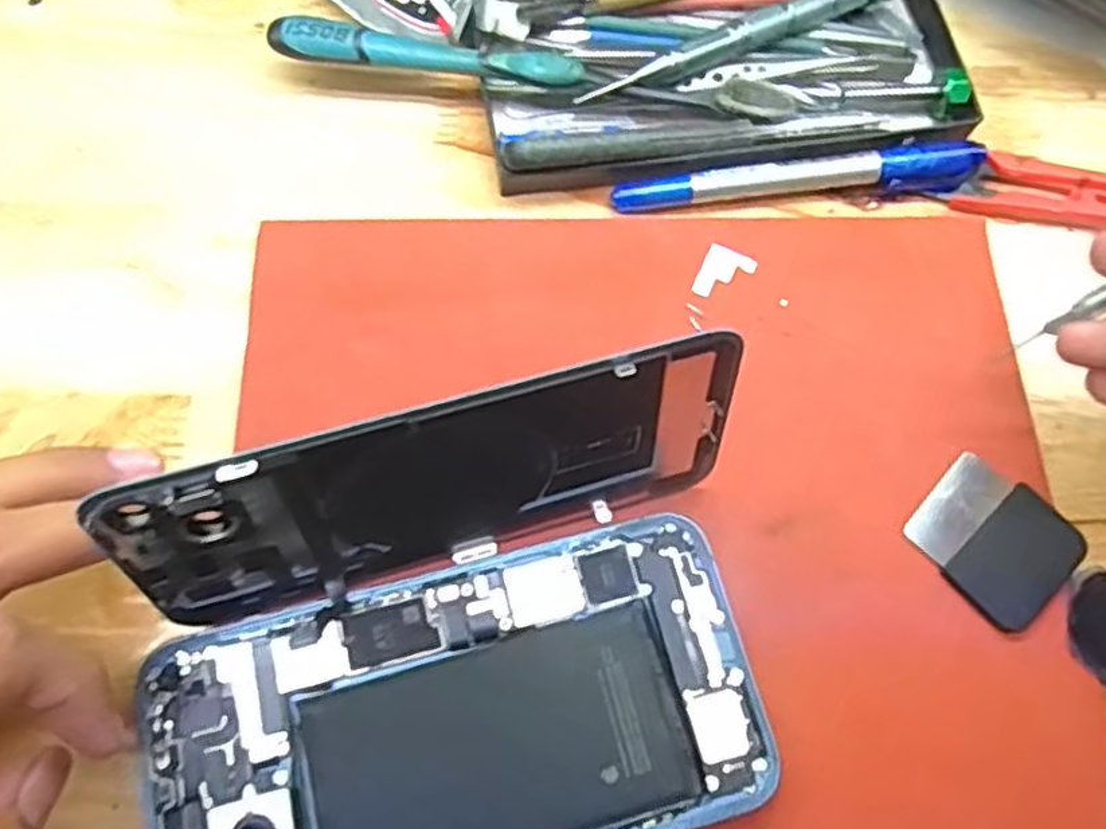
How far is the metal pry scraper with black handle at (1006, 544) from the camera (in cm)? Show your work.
Edges: (931, 488), (1057, 596)
Real size ≈ 4.9 cm
Size in the image = √((1057 - 931)² + (596 - 488)²) = 166 px
Focal length ≈ 850 px
Distance from the camera = focal length × real size / size in the image = 850 × 4.9 / 166 = 25.1 cm
